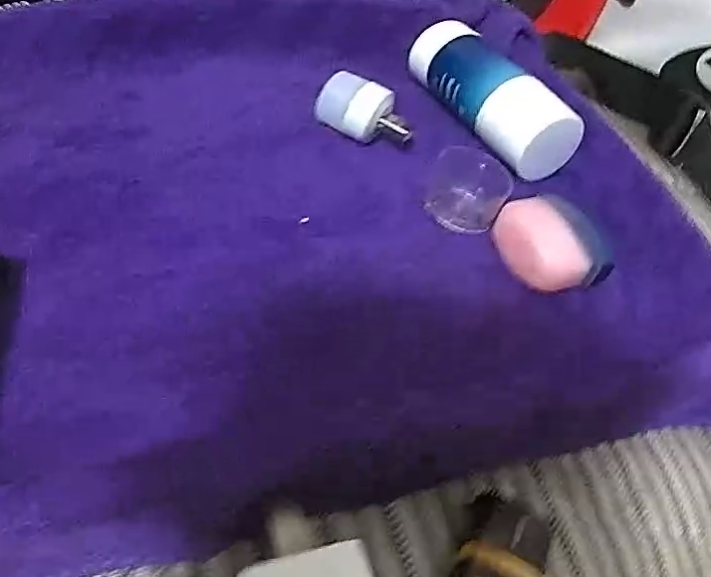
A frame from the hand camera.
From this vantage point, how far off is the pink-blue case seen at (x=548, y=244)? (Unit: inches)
About 7.5 inches
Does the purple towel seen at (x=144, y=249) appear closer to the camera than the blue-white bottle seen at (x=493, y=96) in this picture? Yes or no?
Yes
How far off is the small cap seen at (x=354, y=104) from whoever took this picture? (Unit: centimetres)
About 21.4 centimetres
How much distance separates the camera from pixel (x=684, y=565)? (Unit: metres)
About 0.152 metres
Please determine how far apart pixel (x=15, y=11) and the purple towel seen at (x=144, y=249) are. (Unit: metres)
About 0.127 metres
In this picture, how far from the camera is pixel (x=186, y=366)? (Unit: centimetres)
About 14.8 centimetres
